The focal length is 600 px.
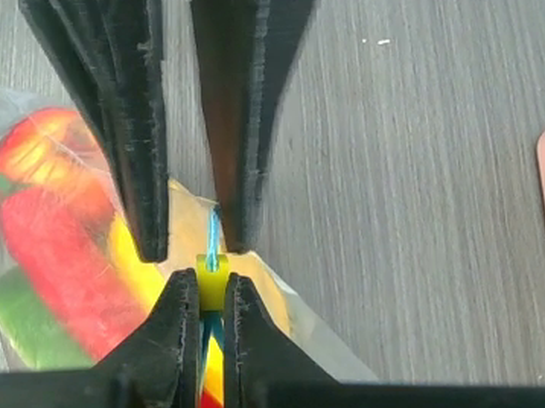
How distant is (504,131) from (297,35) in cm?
44.3

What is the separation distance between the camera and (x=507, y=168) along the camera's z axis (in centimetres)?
50.9

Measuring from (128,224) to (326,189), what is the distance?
33.0cm

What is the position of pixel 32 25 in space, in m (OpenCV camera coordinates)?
(-0.060, -0.045, 0.146)

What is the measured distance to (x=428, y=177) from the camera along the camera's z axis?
1.600 ft

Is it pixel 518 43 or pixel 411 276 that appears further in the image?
pixel 518 43

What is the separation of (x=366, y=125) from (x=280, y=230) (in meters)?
0.116

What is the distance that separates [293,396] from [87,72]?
4.78 inches

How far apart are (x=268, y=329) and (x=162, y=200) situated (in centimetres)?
4.1

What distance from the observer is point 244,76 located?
12.2 centimetres

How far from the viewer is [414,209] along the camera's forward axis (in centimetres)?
47.6

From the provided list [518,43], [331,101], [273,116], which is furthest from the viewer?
[518,43]

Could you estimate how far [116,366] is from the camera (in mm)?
85

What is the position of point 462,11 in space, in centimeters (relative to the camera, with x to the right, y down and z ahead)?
(16.7, -17.1, 54.6)

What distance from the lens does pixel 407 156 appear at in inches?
19.22

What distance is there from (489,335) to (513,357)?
0.024 metres

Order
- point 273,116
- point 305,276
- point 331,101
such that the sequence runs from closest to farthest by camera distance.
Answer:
point 273,116
point 305,276
point 331,101

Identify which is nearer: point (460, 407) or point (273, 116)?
point (460, 407)

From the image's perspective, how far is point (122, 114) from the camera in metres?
0.116

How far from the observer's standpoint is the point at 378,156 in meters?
0.482

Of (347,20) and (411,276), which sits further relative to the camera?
(347,20)

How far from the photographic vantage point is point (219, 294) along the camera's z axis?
13.7cm

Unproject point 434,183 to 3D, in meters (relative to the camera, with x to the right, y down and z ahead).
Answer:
(0.129, -0.016, 0.487)
